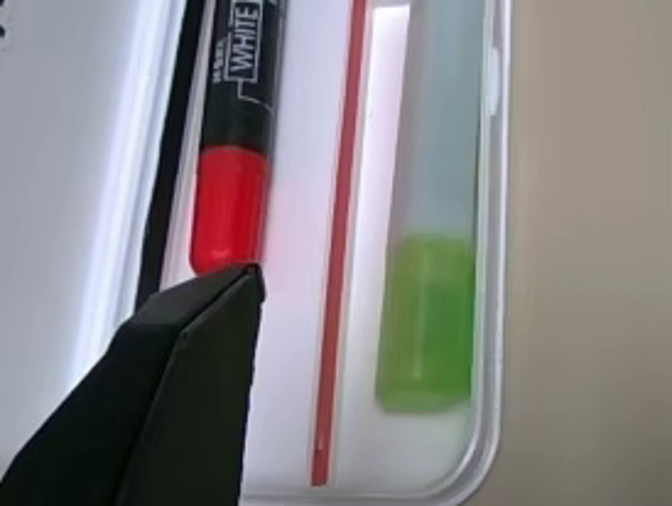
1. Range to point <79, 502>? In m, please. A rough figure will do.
0.08
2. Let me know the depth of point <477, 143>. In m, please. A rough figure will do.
0.22
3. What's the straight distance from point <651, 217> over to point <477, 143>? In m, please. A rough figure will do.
0.04
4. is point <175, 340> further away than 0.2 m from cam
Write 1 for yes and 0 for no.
0
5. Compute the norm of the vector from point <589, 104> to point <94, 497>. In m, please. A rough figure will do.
0.18
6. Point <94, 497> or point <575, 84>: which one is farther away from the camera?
point <575, 84>
